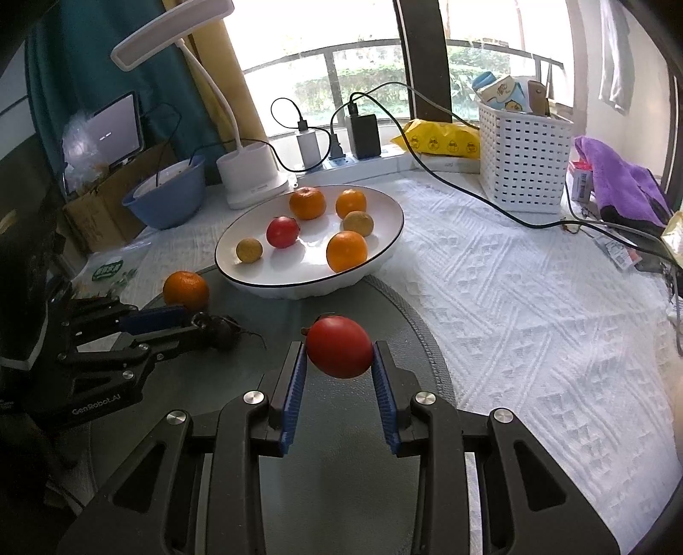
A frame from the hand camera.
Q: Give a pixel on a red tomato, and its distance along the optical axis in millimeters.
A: (340, 346), 107 millimeters
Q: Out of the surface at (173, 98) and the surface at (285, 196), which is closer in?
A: The surface at (285, 196).
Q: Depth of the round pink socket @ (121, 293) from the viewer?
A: Can't see any round pink socket.
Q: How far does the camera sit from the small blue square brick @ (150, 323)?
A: Not in the image.
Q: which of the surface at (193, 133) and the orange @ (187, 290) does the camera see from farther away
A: The surface at (193, 133).
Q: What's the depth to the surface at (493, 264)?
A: 196 millimeters.
